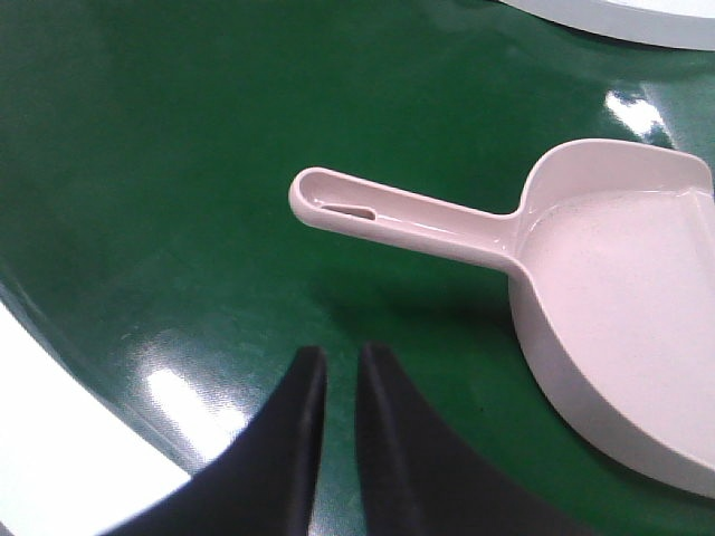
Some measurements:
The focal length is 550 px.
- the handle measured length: 11.6 cm
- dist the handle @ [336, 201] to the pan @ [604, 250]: 19.8 cm
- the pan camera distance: 36.4 cm
